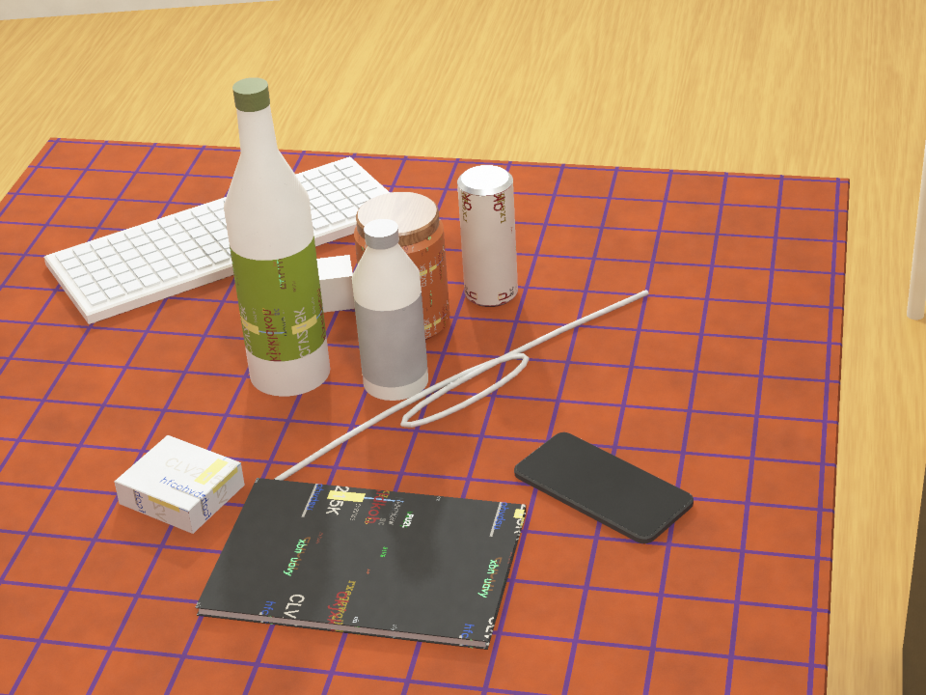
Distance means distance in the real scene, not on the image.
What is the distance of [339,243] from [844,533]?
989mm

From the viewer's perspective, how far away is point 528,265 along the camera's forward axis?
1.796 m

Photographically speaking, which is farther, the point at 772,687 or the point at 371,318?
the point at 371,318

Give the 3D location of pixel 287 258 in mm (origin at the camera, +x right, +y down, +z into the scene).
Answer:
(-154, -78, 1556)

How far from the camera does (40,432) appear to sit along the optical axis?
1.615m

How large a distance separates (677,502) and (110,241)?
70.2 centimetres

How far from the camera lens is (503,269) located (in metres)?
1.713

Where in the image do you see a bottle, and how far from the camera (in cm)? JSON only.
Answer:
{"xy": [389, 316], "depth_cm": 157.0}

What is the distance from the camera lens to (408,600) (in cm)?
139.7

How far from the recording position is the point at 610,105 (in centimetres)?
353.9

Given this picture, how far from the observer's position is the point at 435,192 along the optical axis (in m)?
1.924

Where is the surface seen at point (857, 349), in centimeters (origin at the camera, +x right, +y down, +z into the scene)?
(63.0, 0.4, 283.0)

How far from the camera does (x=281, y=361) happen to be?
1.617 metres

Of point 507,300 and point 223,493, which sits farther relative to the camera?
point 507,300

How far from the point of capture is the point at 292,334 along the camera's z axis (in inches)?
63.05

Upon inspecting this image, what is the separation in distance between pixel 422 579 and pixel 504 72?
239.0 centimetres

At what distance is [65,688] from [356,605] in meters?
0.232

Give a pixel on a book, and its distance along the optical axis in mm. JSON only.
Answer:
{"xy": [367, 563], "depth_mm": 1435}

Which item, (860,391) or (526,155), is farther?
(526,155)
